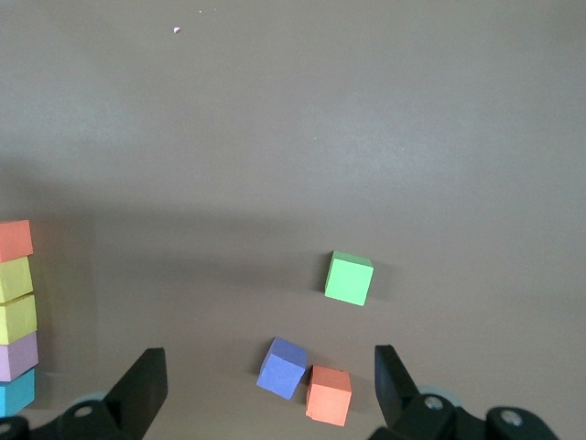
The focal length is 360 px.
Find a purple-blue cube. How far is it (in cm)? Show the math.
Pixel: (284, 367)
Opposite edges: (272, 391), (294, 345)
Span in pixels = √((294 - 272)² + (391 - 345)²) = 51 px
True span ≈ 7.8 cm
Distance from the camera = focal length × true span / span in pixels = 360 × 7.8 / 51 = 55.1 cm
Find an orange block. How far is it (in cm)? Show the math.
Pixel: (330, 390)
Opposite edges: (308, 391), (350, 400)
Span in pixels = √((350 - 308)² + (400 - 391)²) = 43 px
True span ≈ 6.7 cm
Distance from the camera = focal length × true span / span in pixels = 360 × 6.7 / 43 = 56.1 cm
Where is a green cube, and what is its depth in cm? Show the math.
Pixel: (351, 270)
Opposite edges: (329, 272), (369, 283)
Span in pixels = √((369 - 329)² + (283 - 272)²) = 41 px
True span ≈ 6.2 cm
Distance from the camera = focal length × true span / span in pixels = 360 × 6.2 / 41 = 54.4 cm
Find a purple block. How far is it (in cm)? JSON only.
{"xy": [19, 357], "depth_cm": 58.4}
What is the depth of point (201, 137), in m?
0.56
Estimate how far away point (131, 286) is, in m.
0.60
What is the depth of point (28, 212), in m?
0.59
